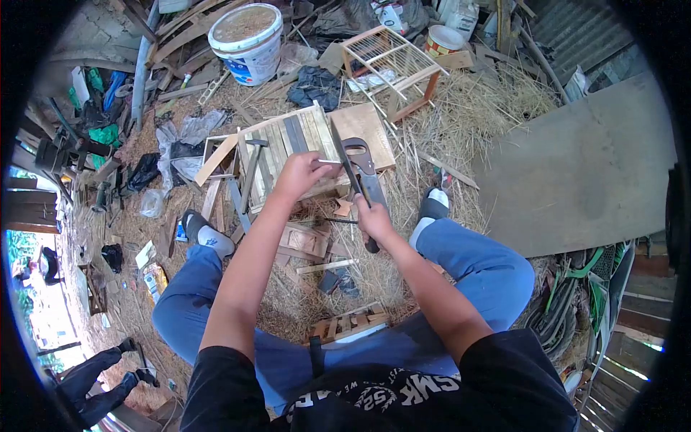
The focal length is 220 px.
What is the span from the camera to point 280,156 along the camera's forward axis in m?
0.601

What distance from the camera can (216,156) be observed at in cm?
75.7

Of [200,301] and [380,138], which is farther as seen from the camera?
[380,138]

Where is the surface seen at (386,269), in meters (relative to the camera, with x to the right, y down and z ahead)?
(0.151, 0.190, 0.806)

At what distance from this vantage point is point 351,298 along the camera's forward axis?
2.615ft

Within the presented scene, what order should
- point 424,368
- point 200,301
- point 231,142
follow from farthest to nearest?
1. point 231,142
2. point 200,301
3. point 424,368

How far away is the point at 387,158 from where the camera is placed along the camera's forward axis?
0.776m

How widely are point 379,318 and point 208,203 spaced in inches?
31.92

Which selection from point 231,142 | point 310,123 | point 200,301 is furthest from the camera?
point 231,142

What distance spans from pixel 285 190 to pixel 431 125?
71.5 centimetres

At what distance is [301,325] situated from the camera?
2.568 feet

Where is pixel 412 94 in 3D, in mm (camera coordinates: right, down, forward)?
(280, -529, 806)

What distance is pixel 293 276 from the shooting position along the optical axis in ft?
2.636

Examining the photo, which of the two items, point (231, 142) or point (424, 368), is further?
point (231, 142)

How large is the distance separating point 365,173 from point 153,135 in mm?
1137

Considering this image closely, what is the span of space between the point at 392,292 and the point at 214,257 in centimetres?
64.6

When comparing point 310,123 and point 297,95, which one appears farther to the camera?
point 297,95

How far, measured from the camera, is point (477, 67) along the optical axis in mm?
787

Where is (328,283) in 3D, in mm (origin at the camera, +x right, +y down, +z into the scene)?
(-64, 231, 772)

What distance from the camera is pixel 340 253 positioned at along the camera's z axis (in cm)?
80.0

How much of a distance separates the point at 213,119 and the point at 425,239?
104.9 cm

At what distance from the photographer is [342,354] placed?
41.8 cm

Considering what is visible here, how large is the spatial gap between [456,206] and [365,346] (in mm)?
659
